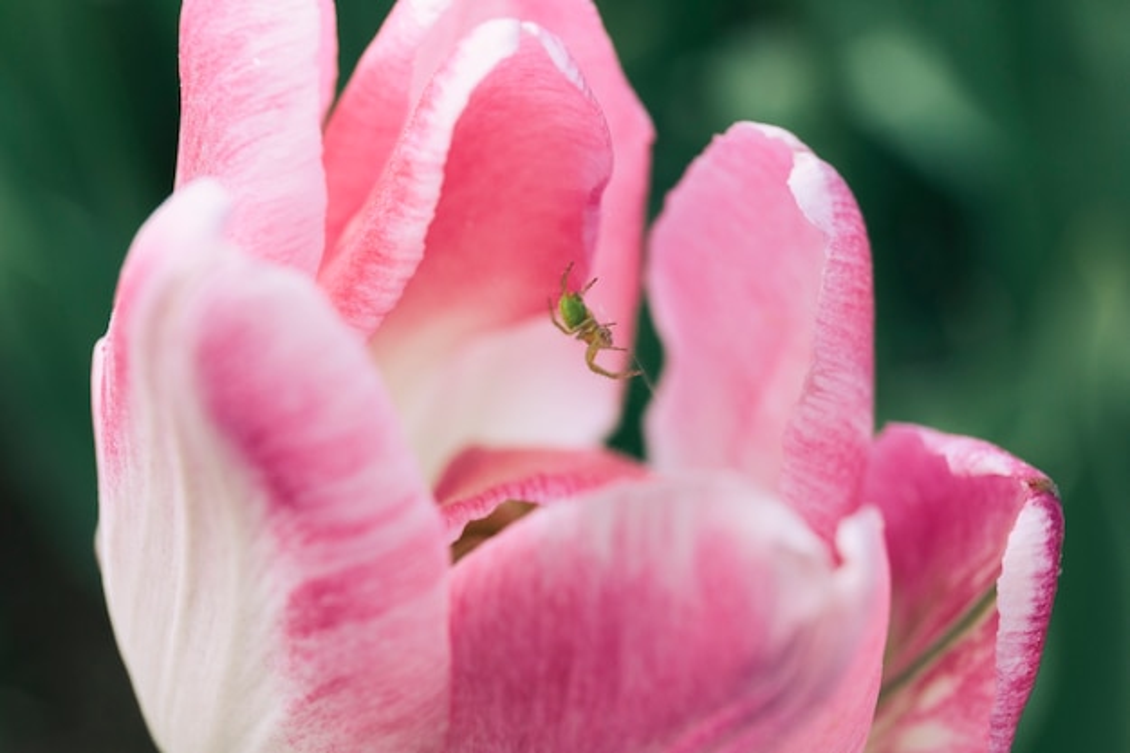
is the outer petal at (x=766, y=322) further away than 0.12 metres from cam
yes
Has the veined petal at (x=486, y=251) got more than 0.14 metres of space between it and the camera?
yes
Compute the depth of point (x=768, y=268) in camera coordinates. Give it in m.
0.185
